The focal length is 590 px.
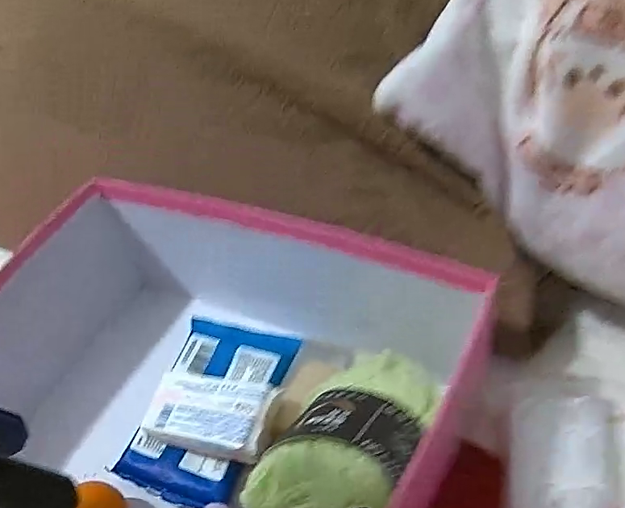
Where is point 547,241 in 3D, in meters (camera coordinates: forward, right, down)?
(0.332, 0.136, -0.012)

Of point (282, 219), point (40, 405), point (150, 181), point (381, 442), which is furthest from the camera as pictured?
point (150, 181)

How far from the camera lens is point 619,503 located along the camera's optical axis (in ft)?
0.939

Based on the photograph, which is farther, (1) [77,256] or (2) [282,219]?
(1) [77,256]

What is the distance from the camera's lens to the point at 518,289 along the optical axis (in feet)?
1.084

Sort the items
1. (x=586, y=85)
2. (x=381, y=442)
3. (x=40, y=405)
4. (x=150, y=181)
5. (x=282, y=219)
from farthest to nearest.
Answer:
(x=150, y=181) → (x=40, y=405) → (x=282, y=219) → (x=586, y=85) → (x=381, y=442)

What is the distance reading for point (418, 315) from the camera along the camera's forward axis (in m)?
0.325

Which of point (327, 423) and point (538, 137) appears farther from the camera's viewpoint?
point (538, 137)

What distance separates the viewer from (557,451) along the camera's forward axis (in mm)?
293

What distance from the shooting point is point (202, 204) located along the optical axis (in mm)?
360

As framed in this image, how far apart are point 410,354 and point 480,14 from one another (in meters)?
0.203

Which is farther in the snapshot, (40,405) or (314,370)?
(40,405)

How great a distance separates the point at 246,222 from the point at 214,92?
0.106 m

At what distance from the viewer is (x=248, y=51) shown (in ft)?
1.213

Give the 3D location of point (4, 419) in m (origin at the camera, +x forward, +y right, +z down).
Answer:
(0.189, -0.110, 0.056)

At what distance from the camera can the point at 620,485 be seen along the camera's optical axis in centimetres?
29.3

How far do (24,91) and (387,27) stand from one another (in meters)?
0.320

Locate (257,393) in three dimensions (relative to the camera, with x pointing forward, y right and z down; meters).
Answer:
(0.312, -0.029, 0.074)

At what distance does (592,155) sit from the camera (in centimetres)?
29.1

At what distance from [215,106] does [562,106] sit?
0.221 m

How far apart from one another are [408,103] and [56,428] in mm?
310

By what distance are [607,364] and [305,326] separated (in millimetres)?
201

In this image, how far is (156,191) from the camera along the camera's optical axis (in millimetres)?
376
